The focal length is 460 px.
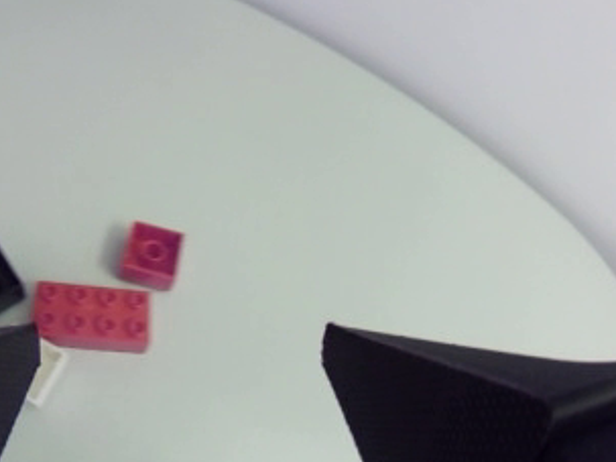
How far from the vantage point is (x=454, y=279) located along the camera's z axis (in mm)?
381

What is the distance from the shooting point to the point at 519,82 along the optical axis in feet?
1.55

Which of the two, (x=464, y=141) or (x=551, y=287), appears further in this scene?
(x=464, y=141)

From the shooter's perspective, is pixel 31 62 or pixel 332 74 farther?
pixel 332 74

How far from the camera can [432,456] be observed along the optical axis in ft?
0.23

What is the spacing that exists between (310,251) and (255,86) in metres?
0.17

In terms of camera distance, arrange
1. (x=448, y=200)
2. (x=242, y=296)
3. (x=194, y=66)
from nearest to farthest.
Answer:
(x=242, y=296) < (x=194, y=66) < (x=448, y=200)

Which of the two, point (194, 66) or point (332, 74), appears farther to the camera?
point (332, 74)

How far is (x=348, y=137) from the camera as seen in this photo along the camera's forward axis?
42.0cm

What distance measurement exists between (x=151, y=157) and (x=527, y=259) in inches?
14.95

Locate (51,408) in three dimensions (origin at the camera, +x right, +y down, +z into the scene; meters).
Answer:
(-0.127, 0.095, 0.200)

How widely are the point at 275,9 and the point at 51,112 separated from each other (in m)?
0.31

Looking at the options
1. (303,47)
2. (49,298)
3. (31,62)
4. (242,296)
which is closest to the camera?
(49,298)

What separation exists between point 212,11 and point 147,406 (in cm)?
40.2

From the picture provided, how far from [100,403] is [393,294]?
0.716 feet

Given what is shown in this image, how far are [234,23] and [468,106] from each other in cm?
28.5

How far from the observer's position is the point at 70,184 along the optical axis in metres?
0.27

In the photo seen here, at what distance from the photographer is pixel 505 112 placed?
0.51 m

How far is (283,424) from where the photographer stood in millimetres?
254

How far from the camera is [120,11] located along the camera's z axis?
0.39 metres

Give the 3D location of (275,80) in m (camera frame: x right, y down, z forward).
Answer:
(-0.027, -0.142, 0.423)

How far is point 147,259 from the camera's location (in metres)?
0.25

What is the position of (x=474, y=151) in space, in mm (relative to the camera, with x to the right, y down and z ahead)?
(198, -88, 511)
